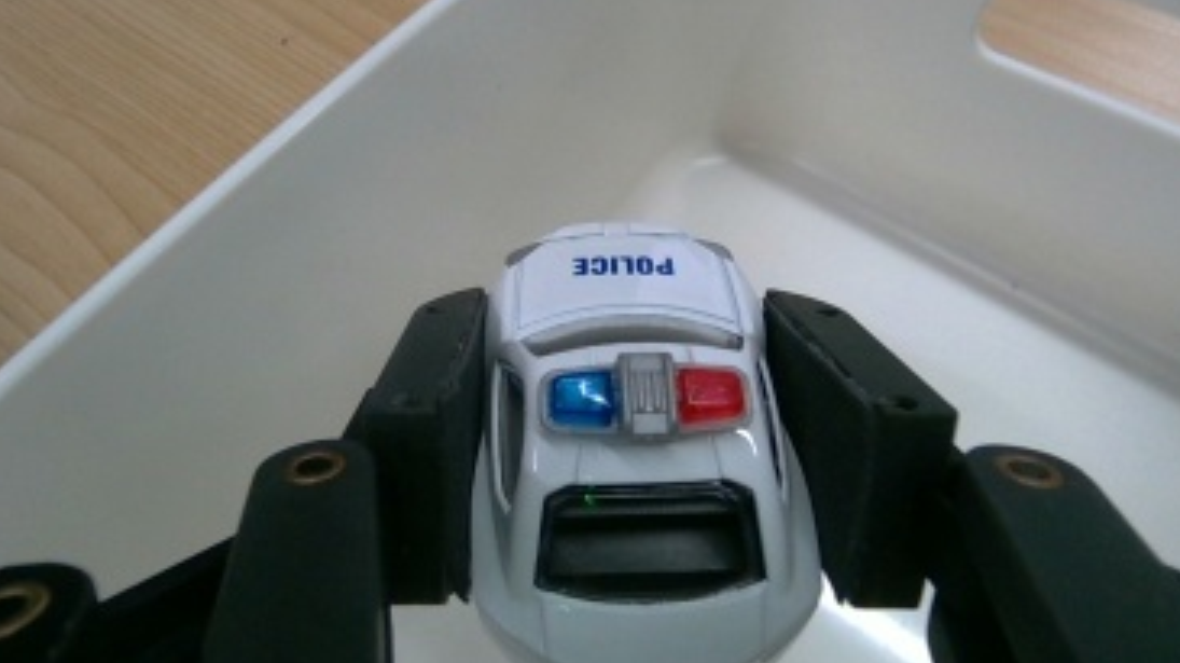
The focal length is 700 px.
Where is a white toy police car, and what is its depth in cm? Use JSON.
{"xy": [648, 580], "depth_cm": 7.6}
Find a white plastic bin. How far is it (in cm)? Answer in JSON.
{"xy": [725, 79], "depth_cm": 18.6}
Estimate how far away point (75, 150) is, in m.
0.227
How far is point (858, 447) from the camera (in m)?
0.075
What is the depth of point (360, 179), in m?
0.115
